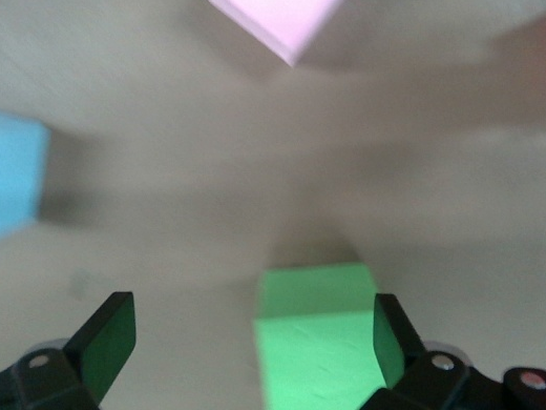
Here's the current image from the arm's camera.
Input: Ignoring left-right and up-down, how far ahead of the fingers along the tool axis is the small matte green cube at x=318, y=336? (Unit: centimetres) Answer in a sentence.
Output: The approach depth from the fingertips to the small matte green cube at x=318, y=336 is about 2.5 centimetres.
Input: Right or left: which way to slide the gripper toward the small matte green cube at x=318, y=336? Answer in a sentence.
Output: With respect to the fingers, the small matte green cube at x=318, y=336 is located on the right.
